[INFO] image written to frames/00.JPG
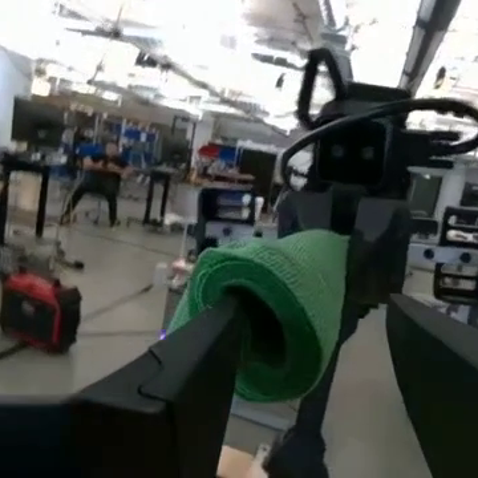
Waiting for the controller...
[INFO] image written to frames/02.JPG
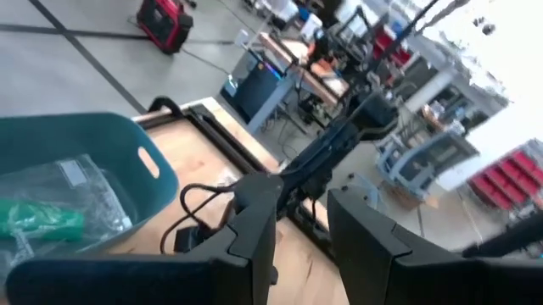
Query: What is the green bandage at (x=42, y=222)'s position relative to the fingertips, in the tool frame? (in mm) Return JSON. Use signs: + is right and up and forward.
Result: {"right_mm": -315, "up_mm": -151, "forward_mm": 209}
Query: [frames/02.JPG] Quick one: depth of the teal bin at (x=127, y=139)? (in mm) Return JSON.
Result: {"answer_mm": 465}
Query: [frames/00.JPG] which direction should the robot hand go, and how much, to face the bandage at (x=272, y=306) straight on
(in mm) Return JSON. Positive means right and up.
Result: {"right_mm": -11, "up_mm": 5}
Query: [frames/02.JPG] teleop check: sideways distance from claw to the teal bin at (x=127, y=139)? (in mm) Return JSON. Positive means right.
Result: {"right_mm": -259}
